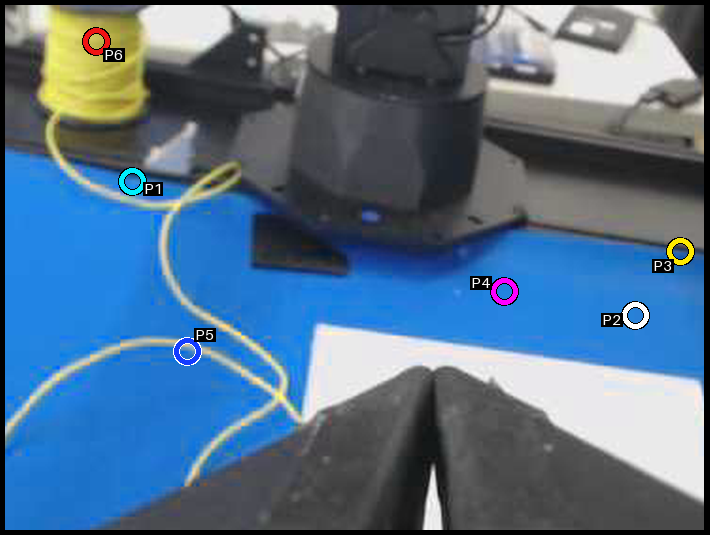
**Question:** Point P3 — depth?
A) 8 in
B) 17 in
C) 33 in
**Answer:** C

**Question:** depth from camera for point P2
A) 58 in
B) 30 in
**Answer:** B

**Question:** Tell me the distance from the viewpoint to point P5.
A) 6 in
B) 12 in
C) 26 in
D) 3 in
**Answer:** C

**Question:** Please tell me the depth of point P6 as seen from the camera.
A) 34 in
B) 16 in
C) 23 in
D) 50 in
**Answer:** A

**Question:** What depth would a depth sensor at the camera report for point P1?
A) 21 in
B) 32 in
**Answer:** B

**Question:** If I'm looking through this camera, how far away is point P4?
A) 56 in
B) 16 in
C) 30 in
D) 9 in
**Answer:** C

